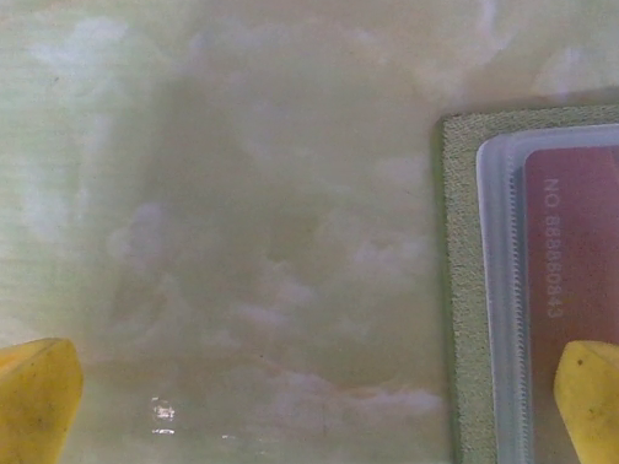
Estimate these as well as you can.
From the hand's current position, the dark VIP card near <613, 212> is to the right.
The dark VIP card near <613, 212> lies ahead of the gripper tips, along the gripper axis, by 1.0 centimeters.
